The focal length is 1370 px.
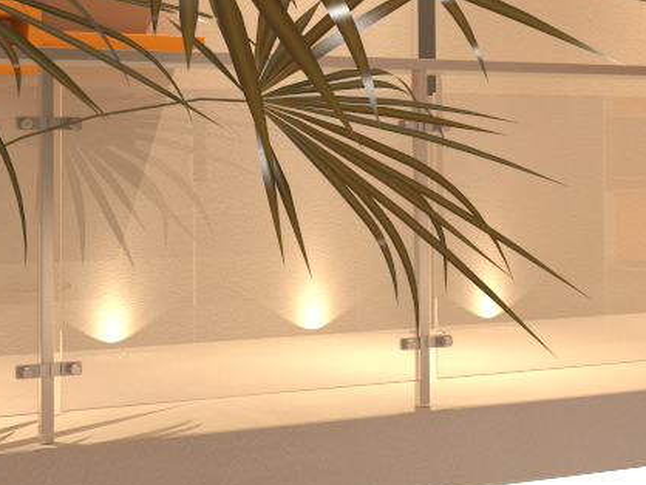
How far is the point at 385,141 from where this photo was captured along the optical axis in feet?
11.4

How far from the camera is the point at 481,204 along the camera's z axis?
363 cm

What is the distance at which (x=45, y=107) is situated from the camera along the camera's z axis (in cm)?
308

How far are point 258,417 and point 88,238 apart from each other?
0.67 m

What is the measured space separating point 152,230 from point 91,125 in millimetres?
285

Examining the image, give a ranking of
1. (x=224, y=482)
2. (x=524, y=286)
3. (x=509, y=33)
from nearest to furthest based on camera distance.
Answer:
(x=224, y=482) → (x=524, y=286) → (x=509, y=33)

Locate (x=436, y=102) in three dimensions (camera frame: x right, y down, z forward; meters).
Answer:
(0.29, -0.36, 3.55)

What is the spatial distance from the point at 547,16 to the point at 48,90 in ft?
9.47

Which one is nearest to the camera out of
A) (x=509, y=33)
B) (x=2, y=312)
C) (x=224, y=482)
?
(x=2, y=312)

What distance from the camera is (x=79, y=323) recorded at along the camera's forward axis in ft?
10.2

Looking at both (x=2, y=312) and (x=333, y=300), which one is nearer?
(x=2, y=312)

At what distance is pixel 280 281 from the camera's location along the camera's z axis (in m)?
3.36

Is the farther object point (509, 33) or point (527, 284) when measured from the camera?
point (509, 33)

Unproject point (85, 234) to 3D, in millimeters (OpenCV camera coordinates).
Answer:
(-542, -19, 3117)

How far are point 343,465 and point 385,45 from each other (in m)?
2.13

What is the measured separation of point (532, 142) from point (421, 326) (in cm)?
58

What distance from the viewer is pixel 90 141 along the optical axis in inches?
122

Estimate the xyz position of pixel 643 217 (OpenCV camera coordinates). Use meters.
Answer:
(0.89, -0.07, 3.89)

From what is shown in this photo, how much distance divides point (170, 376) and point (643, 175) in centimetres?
149

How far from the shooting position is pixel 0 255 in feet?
9.93

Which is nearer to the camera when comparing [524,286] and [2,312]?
[2,312]

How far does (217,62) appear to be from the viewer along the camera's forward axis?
2.74 m

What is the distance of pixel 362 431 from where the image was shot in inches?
136
